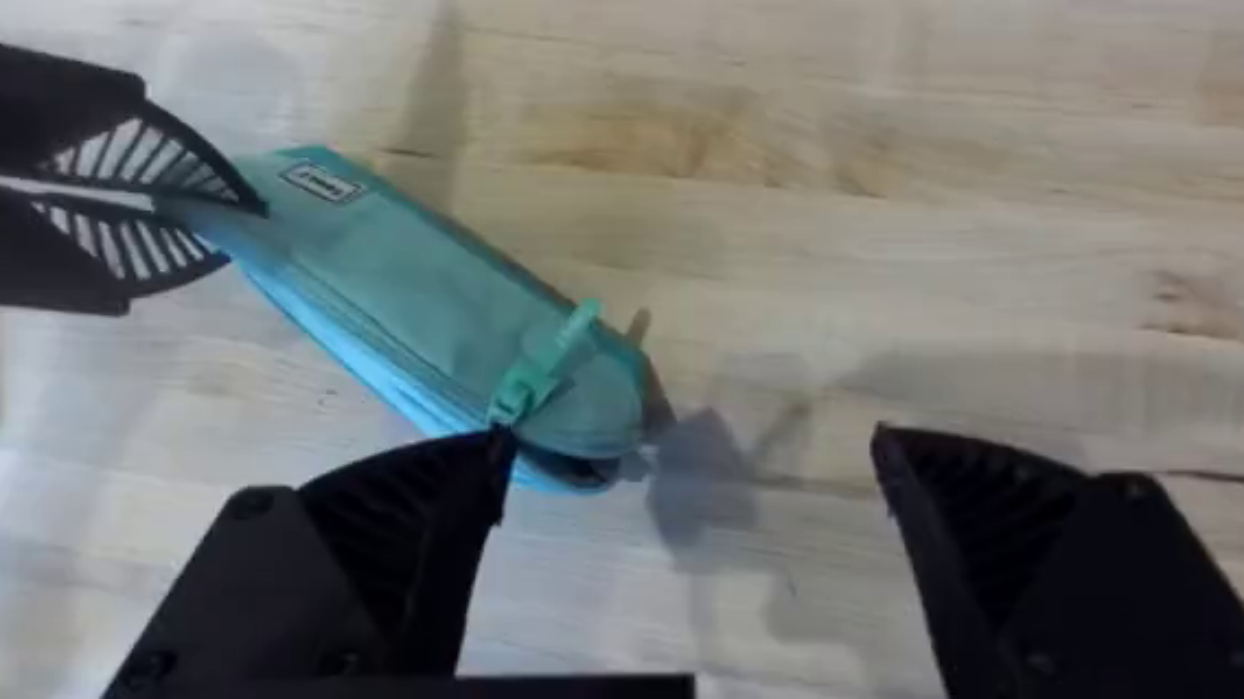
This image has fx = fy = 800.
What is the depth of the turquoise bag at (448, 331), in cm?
32.0
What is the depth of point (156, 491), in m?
0.420
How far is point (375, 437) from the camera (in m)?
0.401
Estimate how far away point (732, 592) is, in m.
0.369
